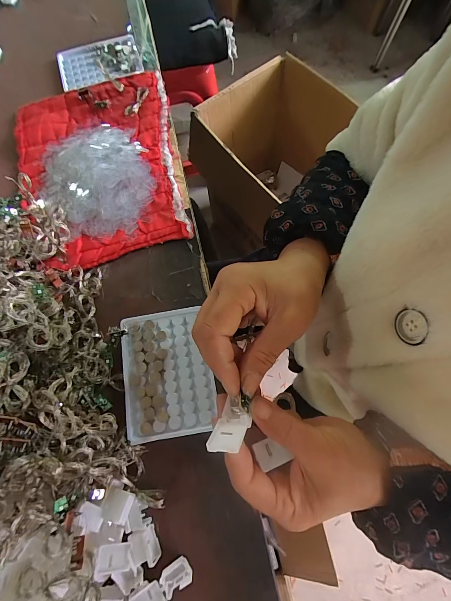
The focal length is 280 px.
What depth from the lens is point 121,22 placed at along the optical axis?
0.539 m

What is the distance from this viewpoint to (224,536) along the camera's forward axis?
275 mm

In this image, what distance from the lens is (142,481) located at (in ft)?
0.928

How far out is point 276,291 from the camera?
0.198 metres

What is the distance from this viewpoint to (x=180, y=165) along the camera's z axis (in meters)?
0.402

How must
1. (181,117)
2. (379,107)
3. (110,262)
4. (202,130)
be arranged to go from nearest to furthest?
(379,107)
(110,262)
(202,130)
(181,117)

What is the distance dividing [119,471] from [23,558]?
8.7 cm

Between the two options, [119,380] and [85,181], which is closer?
[119,380]

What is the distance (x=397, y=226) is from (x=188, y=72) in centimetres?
93.4

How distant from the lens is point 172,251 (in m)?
0.364

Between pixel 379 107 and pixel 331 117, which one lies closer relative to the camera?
pixel 379 107

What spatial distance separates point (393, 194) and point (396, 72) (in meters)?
1.894

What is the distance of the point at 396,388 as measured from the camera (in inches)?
8.23

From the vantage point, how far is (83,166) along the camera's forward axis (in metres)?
0.374

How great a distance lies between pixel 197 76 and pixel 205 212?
47.6 cm

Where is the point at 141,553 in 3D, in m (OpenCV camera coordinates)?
(-0.077, 0.231, 0.257)

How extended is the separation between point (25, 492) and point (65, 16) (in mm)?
792

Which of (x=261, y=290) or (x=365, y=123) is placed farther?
(x=365, y=123)

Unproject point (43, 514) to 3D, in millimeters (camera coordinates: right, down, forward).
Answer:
(-145, 171, 225)

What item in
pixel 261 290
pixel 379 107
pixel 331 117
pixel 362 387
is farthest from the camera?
pixel 331 117

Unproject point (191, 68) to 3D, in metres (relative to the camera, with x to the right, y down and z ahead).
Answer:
(-0.099, -0.680, 0.823)

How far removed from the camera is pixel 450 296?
0.160 meters
